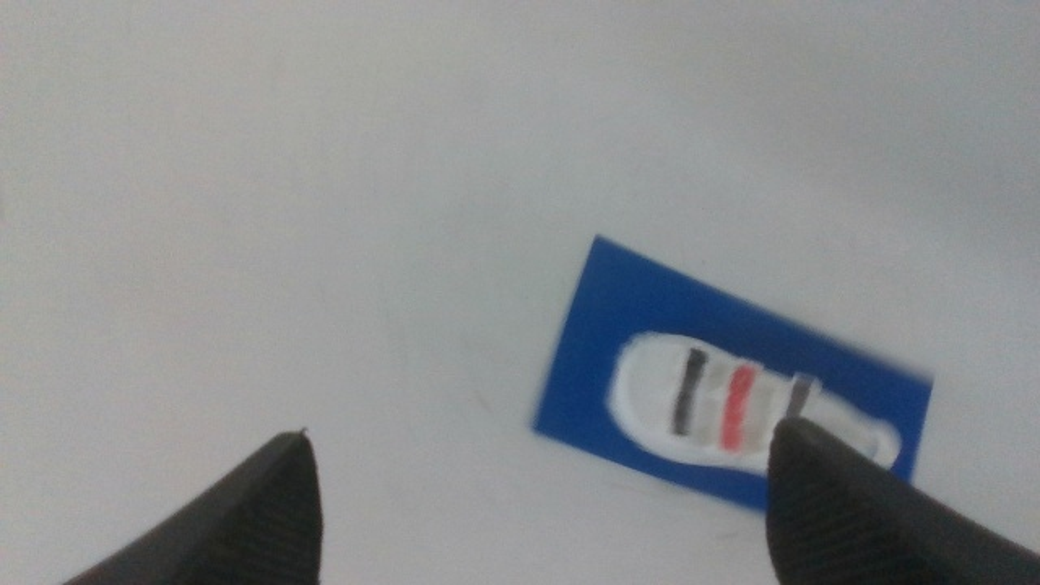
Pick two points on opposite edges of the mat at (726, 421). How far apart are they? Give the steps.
Actual size ≈ 9.3 cm
Edge pixels: (700, 489), (770, 314)
Size in the image = √((770 − 700)² + (489 − 314)²) = 188 px
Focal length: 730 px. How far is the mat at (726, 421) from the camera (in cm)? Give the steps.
Depth = focal length × actual size ÷ size in the image = 730 × 9.3 ÷ 188 = 36.1 cm
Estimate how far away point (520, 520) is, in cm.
33.1
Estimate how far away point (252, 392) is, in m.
0.32
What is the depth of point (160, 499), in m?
0.31
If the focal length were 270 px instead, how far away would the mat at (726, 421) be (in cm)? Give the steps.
Depth = focal length × actual size ÷ size in the image = 270 × 9.3 ÷ 188 = 13.4 cm
